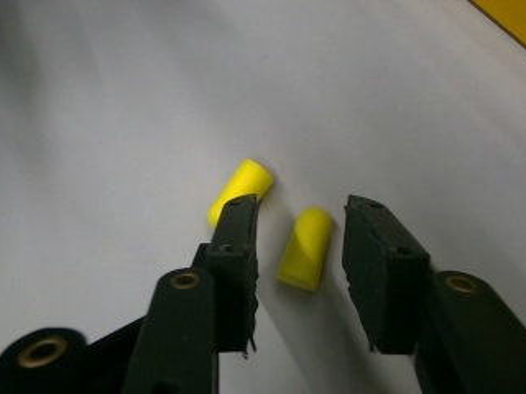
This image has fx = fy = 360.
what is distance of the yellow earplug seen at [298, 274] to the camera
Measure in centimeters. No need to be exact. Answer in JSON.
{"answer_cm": 10}
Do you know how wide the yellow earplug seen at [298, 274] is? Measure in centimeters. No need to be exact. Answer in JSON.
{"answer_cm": 1}
